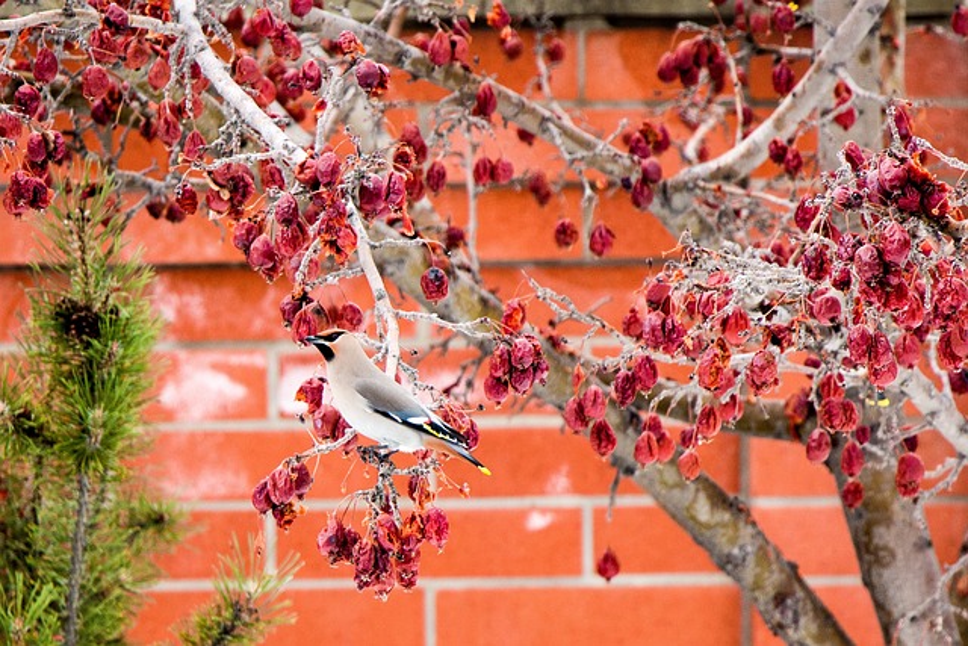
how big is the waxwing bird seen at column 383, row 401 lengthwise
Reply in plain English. Physically, the waxwing bird seen at column 383, row 401 is about 0.18 metres in length.
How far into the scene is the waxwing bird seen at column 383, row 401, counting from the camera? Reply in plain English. In this image, the depth of the waxwing bird seen at column 383, row 401 is roughly 1.42 metres.
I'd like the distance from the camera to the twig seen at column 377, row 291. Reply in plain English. In camera coordinates, the twig seen at column 377, row 291 has a depth of 1.41 metres.
